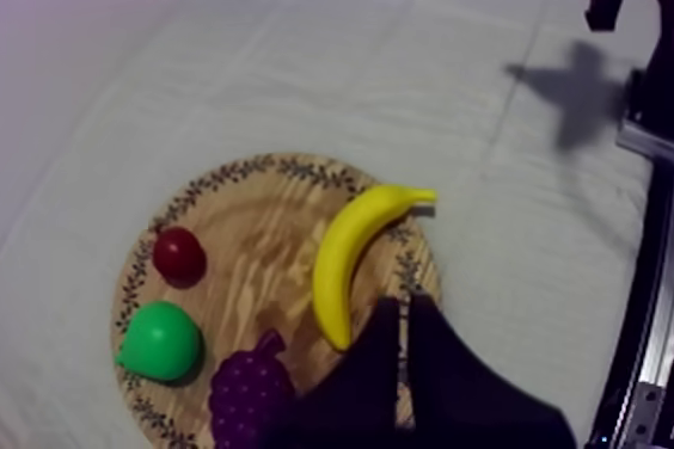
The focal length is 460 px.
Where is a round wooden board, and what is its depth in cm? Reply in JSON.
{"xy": [258, 208], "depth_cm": 45.9}
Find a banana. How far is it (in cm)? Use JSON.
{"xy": [384, 203], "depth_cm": 40.1}
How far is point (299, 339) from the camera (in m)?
0.39
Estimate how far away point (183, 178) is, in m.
0.49
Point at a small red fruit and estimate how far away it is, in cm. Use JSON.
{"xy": [181, 258], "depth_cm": 39.6}
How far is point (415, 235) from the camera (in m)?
0.42
